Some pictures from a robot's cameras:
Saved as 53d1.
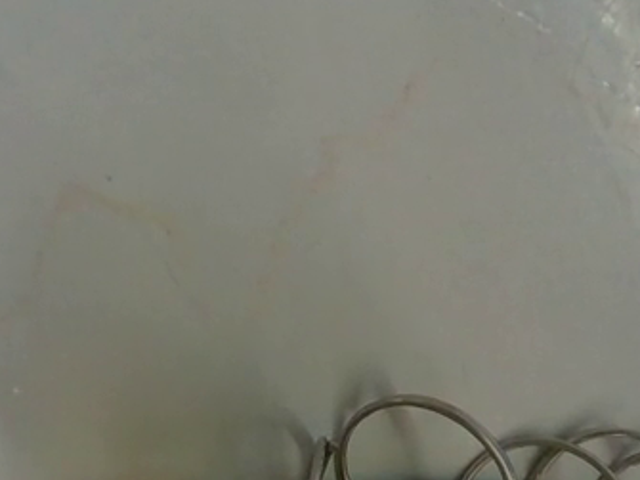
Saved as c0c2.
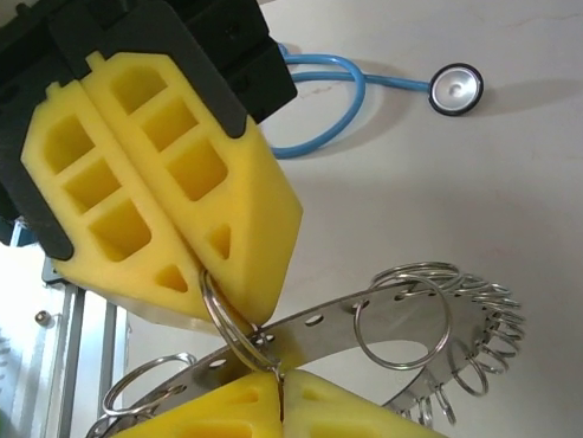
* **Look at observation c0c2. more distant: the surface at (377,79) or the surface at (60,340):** surface at (377,79)
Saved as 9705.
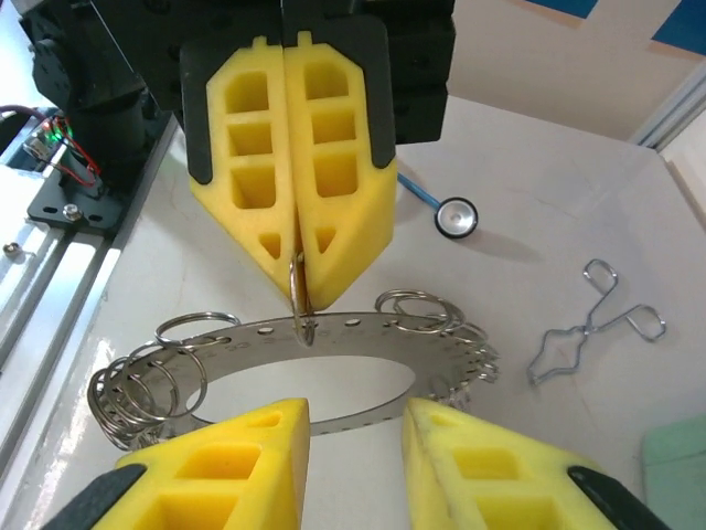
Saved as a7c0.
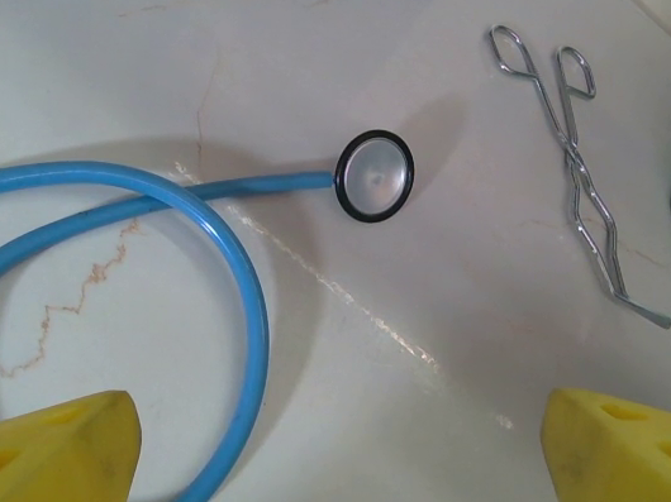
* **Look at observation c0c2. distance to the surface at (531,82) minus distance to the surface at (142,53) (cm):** 31.2
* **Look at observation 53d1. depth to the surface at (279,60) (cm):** 8.2
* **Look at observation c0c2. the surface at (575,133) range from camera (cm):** 37.4
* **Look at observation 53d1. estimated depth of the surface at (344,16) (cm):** 8.3
